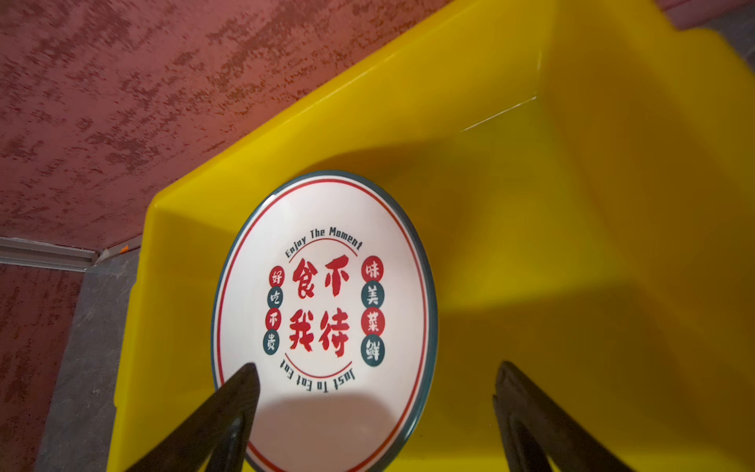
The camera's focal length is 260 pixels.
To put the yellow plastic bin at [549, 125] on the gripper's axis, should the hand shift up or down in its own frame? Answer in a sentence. In the tool frame, pointing straight at the yellow plastic bin at [549, 125] requires the gripper to move up.
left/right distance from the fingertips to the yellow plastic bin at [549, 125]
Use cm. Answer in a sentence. I need to move sideways to line up with the yellow plastic bin, and the move is 13 cm right.
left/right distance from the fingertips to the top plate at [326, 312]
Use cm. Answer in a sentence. I need to move sideways to line up with the top plate, and the move is 4 cm left.
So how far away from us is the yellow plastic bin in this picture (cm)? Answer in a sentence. Along the camera's viewing axis, the yellow plastic bin is 20 cm out.
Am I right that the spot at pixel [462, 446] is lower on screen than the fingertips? Yes.
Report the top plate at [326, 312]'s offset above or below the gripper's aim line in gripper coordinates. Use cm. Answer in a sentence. The gripper's vertical error to the top plate at [326, 312], expressed in its own frame, is 5 cm down.
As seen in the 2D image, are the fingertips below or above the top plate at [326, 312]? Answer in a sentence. In the 2D image, the fingertips are below the top plate at [326, 312].
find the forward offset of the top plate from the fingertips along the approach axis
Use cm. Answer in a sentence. For the fingertips to be even with the top plate, the arm must advance 9 cm.
